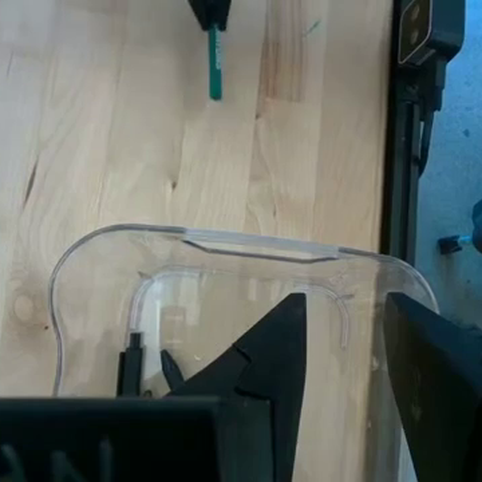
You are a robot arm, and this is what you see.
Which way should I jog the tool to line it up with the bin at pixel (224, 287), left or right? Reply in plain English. Compared with the jaws, the bin at pixel (224, 287) is off to the left.
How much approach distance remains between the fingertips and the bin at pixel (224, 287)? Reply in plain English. Looking down the gripper's axis, the fingertips are behind the bin at pixel (224, 287) by 16.7 centimetres.
